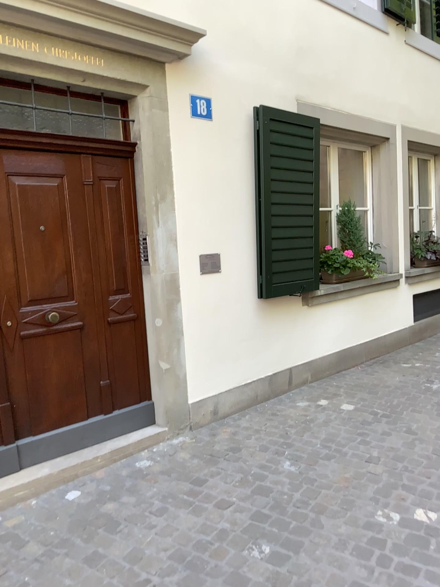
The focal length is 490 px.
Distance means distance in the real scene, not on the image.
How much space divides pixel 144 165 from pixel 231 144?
79cm

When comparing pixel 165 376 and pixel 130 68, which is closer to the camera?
pixel 130 68

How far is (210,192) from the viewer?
364 centimetres

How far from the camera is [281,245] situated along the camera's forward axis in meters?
4.07

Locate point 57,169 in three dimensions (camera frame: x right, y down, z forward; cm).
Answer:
(-100, -75, 299)

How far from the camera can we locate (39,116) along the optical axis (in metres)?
2.87

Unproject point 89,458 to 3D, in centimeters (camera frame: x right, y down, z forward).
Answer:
(-81, 103, 302)

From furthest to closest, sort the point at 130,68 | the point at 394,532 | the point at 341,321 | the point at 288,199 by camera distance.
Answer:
the point at 341,321 > the point at 288,199 > the point at 130,68 > the point at 394,532

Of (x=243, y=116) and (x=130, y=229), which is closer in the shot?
(x=130, y=229)

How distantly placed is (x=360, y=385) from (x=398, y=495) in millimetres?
1780

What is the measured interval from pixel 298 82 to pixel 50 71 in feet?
7.49

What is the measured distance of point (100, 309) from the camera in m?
3.24

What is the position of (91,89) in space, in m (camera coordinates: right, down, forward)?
(-0.81, -1.27, 3.07)

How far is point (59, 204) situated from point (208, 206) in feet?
3.60

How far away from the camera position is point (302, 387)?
4402mm

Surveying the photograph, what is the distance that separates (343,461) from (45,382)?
1898mm

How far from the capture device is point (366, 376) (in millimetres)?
4625

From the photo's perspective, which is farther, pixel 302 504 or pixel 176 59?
pixel 176 59

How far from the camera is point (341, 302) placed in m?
4.87

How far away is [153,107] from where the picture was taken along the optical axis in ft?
10.7

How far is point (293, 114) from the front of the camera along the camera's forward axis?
405 cm

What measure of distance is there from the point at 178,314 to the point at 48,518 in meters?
1.49

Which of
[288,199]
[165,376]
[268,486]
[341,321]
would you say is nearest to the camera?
[268,486]
